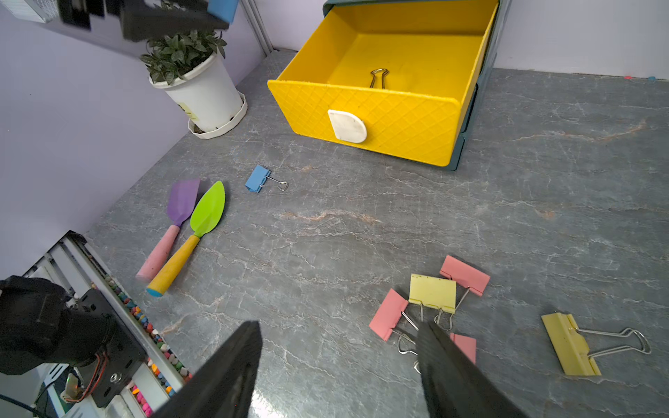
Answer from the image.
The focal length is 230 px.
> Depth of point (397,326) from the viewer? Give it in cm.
approx. 28.6 centimetres
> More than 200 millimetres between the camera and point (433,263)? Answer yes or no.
yes
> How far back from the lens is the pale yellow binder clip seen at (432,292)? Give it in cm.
approx. 27.5 centimetres
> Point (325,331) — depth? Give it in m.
approx. 0.302 metres
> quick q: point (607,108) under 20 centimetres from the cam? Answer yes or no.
no
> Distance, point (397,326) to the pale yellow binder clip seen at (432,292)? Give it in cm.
approx. 5.9 centimetres
